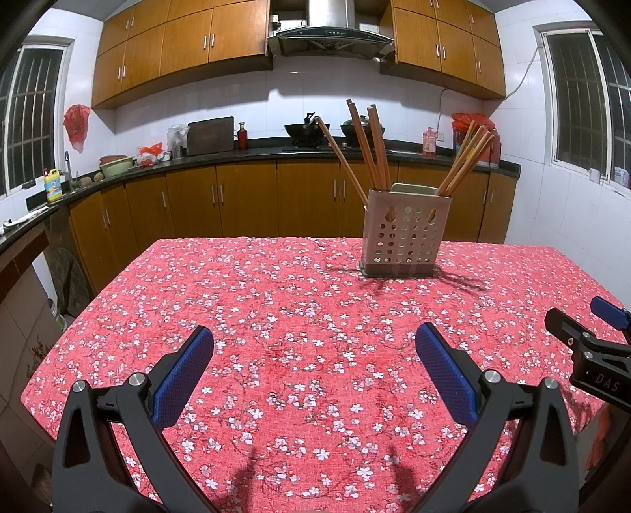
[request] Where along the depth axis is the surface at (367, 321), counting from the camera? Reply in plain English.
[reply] The distance from the camera to the surface at (367, 321) is 29.7 cm.
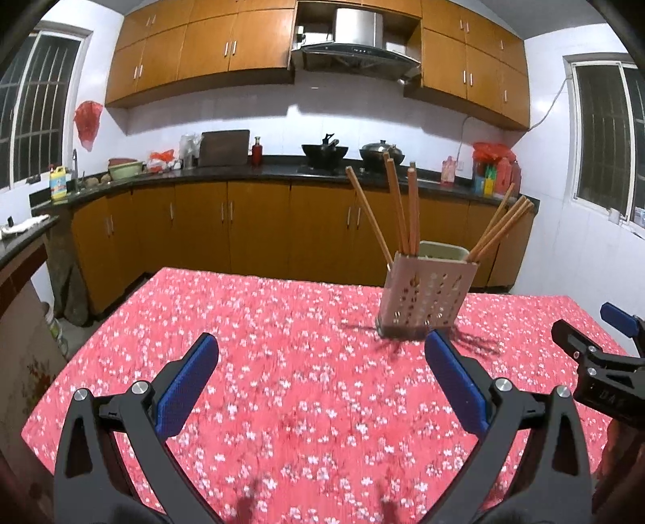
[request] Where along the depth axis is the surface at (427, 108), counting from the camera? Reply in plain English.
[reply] The distance from the camera to the surface at (427, 108) is 166.1 cm.
